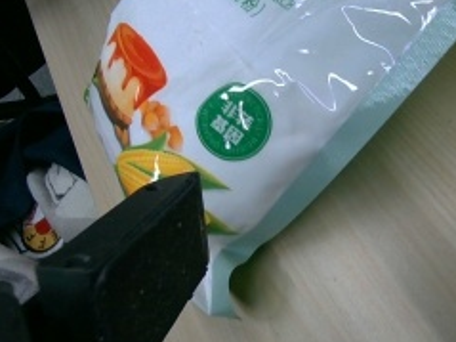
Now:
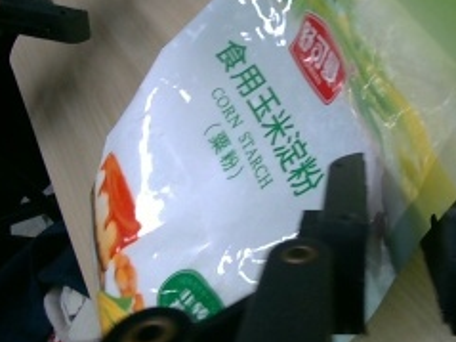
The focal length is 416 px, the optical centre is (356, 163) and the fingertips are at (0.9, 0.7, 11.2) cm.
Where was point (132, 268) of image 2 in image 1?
[163, 107]
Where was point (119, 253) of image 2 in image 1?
[146, 101]
